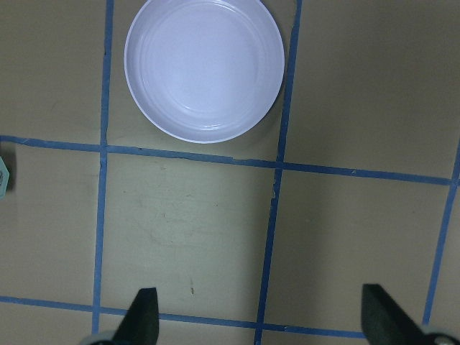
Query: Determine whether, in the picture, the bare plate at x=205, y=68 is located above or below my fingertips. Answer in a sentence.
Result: In the picture, the bare plate at x=205, y=68 is above the fingertips.
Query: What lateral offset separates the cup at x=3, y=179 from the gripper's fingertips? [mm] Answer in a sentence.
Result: Laterally, the cup at x=3, y=179 lies away from the gripper tips by 326 mm left.
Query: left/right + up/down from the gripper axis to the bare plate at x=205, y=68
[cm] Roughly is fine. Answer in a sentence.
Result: The sideways and vertical offset from the gripper's axis to the bare plate at x=205, y=68 is 5 cm left and 17 cm up.
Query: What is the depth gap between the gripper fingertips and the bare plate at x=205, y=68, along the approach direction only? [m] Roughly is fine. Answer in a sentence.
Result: Along where the gripper points, the separation between its tips and the bare plate at x=205, y=68 is 0.30 m.
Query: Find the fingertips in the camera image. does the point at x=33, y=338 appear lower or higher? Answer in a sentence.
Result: The point at x=33, y=338 is lower in the camera image.
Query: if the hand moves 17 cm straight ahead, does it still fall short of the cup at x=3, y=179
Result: Yep
